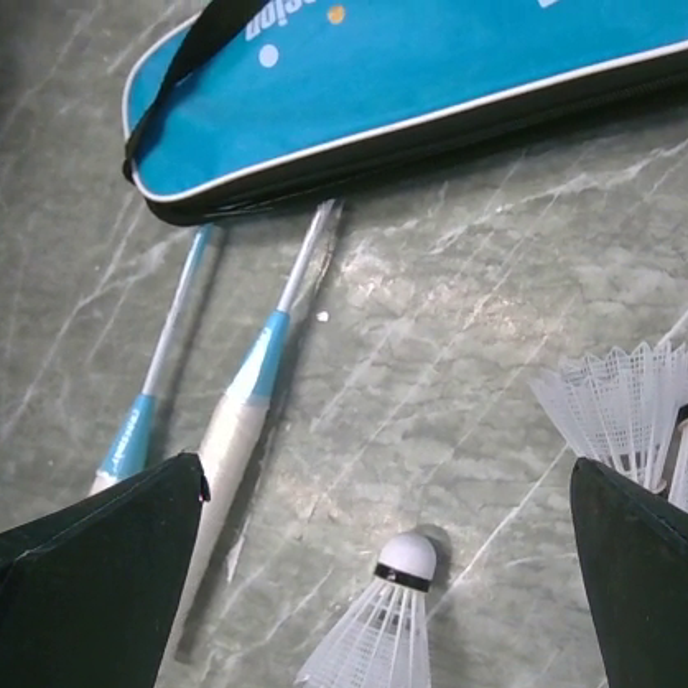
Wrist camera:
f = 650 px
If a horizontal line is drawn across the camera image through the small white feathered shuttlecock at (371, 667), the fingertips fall above it.
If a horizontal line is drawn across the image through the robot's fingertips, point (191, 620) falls below it.
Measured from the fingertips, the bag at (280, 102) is 23 centimetres away.
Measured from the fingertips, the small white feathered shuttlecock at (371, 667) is 15 centimetres away.
